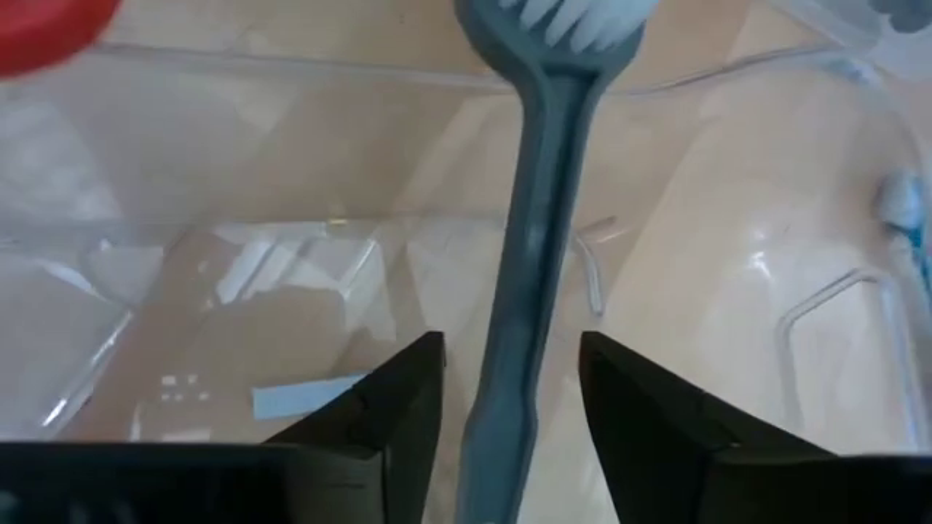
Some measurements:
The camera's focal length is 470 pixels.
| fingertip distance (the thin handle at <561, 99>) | 0.055 m |
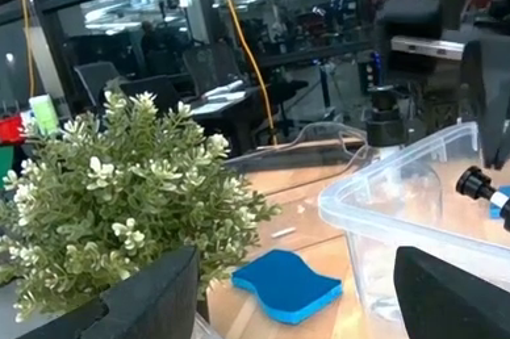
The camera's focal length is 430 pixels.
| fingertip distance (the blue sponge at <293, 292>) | 0.309 m |
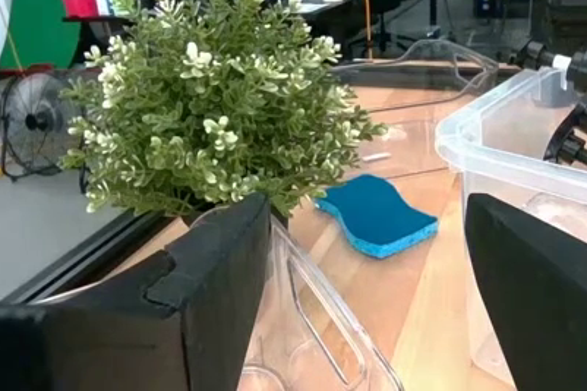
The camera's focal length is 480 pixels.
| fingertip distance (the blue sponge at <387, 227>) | 0.304 m |
